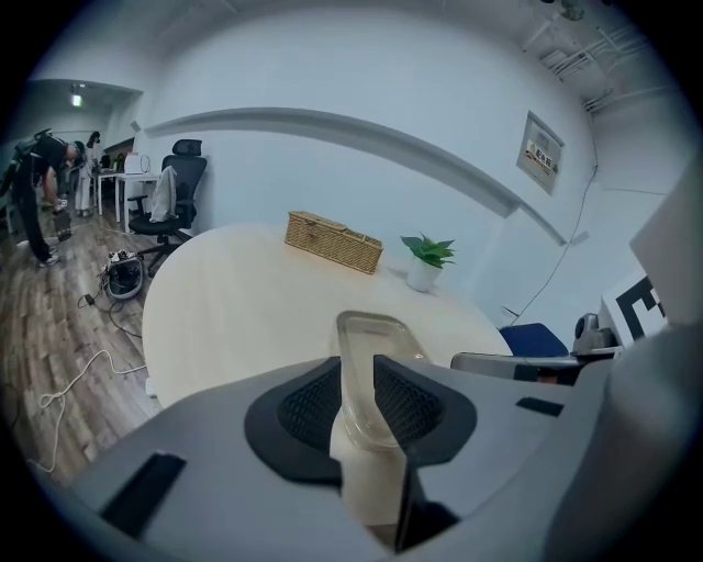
Which one's nearer, pixel (367,277) or pixel (471,229)? Reply in plain English.
Answer: Pixel (367,277) is closer to the camera.
What is the distance between the camera and pixel (389,175)? Reply in plain English.
Answer: About 105.9 cm.
Depth of pixel (240,159) from the viewer? Reply in plain English.
Answer: 113.3 cm or so.
From this vantage point, how far off is pixel (337,182)? Reply in plain English.
Answer: That's 112.9 cm.
Depth estimate for pixel (322,142), please. Reply in plain English.
Answer: I'd estimate 102.6 cm.
Checking: how far is pixel (322,142) from pixel (328,251)? Reply in plain English.
Answer: About 109.5 cm, straight-line.
Estimate the true distance between pixel (367,277) and pixel (240,159). Reply in plain English.
Answer: Just about 163.9 cm.
